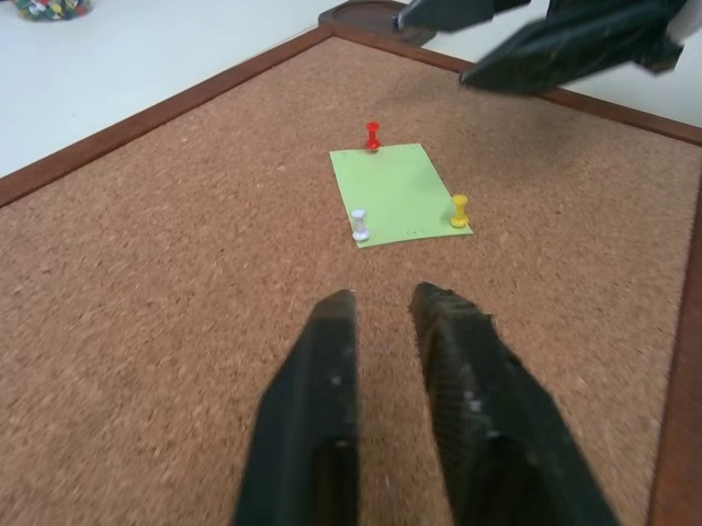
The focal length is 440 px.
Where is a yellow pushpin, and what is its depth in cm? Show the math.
Pixel: (461, 208)
Edge pixels: (459, 194), (459, 228)
Apparent size = 228 - 194 = 34 px
Actual size ≈ 1.5 cm
Depth = focal length × actual size / apparent size = 440 × 1.5 / 34 = 19.4 cm
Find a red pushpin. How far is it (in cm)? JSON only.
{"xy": [373, 135], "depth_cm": 22.4}
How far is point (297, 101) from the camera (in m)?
0.261
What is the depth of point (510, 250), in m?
0.182
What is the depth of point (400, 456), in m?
0.123
